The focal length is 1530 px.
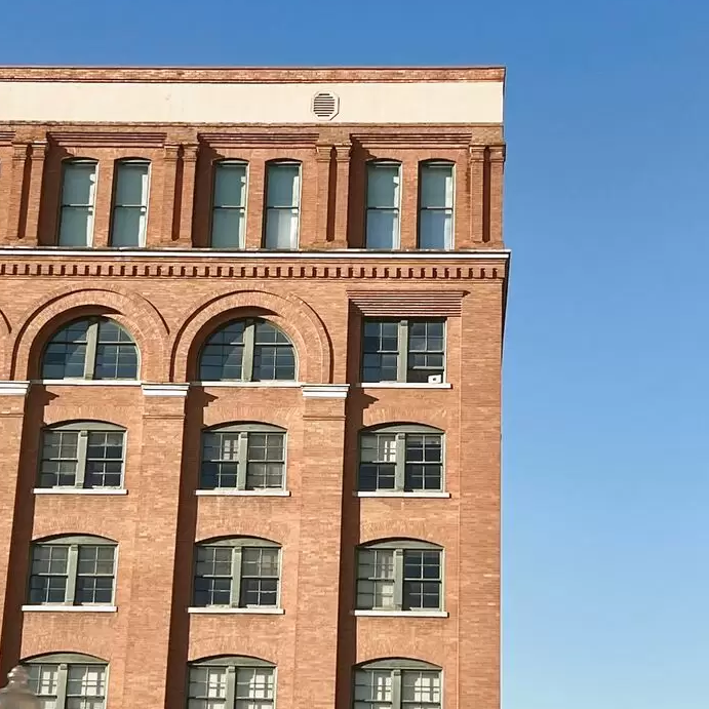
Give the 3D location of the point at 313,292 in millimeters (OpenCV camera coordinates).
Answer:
(-1147, -1721, 42754)

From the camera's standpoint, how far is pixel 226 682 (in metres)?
39.4

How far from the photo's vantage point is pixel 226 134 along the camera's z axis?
44.4 meters

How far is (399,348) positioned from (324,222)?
14.0 feet

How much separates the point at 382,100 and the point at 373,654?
52.7ft

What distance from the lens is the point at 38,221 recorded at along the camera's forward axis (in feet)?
143

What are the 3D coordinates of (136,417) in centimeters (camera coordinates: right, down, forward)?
(-595, 171, 4176)

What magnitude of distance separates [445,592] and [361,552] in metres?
2.48

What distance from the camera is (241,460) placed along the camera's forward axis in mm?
41319

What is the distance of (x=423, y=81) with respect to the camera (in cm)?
4484

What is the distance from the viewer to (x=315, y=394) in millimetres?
41577

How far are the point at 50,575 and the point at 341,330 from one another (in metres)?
10.3

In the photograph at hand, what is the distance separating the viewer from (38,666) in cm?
3965

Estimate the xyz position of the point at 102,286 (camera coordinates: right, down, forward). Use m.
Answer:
(-7.09, -1.90, 42.90)

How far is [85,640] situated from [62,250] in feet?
36.1

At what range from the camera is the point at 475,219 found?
43.3 metres

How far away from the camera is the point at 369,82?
4492 centimetres

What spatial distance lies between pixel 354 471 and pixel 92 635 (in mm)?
8127
